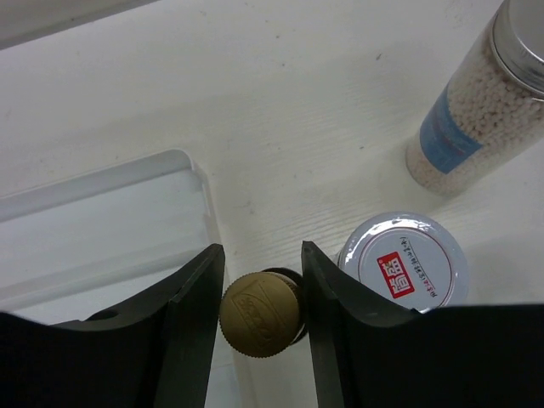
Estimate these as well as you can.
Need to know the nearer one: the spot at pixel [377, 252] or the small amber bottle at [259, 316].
small amber bottle at [259, 316]

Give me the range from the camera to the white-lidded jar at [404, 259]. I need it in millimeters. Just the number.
163

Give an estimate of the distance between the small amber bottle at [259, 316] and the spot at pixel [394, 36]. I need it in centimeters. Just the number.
29.9

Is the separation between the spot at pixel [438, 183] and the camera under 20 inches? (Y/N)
Y

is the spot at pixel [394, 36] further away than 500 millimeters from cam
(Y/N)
N

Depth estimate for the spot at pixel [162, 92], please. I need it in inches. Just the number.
12.4

